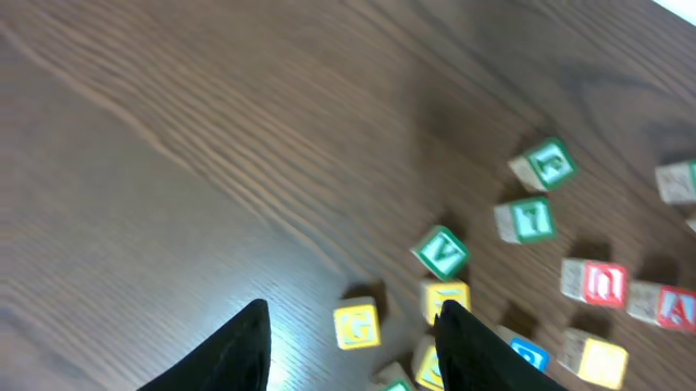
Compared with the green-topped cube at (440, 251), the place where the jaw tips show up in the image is lower.
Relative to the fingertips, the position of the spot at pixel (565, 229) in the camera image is higher.
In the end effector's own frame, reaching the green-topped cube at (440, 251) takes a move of 69 mm to the right, 82 mm down and 149 mm forward.
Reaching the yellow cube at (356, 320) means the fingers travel 5 mm to the right, 127 mm down and 124 mm forward.
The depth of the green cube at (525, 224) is 265 mm.
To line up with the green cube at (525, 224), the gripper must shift right.
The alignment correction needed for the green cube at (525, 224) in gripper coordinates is 133 mm to the right and 64 mm down.
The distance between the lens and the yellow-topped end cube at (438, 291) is 262 mm.
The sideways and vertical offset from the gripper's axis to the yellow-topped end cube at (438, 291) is 66 mm to the right and 107 mm down.
